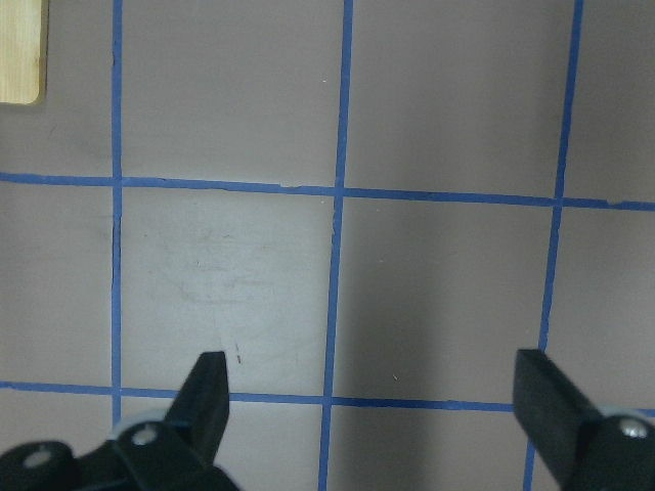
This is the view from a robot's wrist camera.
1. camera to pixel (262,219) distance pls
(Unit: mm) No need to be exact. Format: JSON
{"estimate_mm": 517}
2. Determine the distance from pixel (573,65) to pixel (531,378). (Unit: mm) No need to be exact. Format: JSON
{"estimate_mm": 474}
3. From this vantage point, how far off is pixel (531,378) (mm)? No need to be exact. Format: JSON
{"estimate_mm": 131}
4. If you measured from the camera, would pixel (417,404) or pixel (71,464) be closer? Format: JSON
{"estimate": "pixel (71,464)"}
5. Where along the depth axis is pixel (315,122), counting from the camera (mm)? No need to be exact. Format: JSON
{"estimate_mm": 505}
